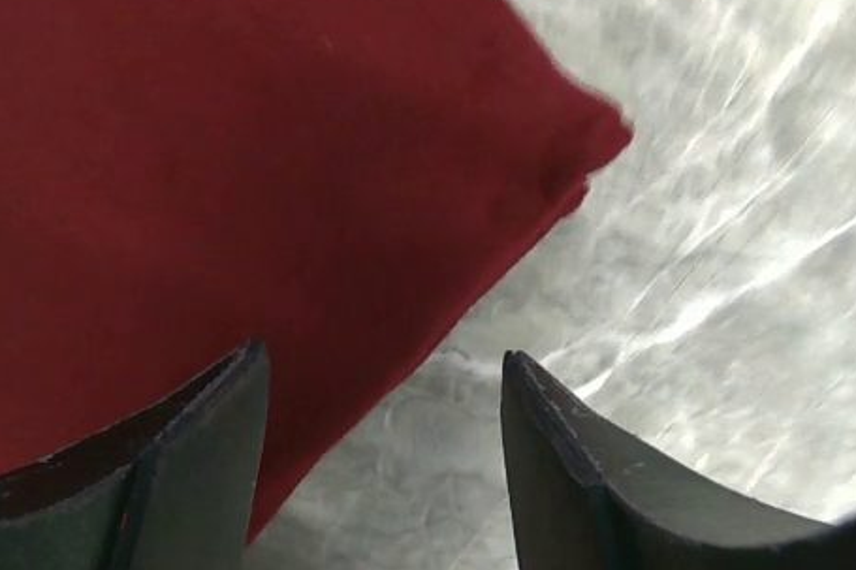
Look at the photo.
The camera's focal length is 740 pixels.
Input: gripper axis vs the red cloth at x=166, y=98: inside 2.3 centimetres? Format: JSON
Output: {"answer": false}
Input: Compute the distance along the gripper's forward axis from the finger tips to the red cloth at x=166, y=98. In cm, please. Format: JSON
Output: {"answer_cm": 5.3}
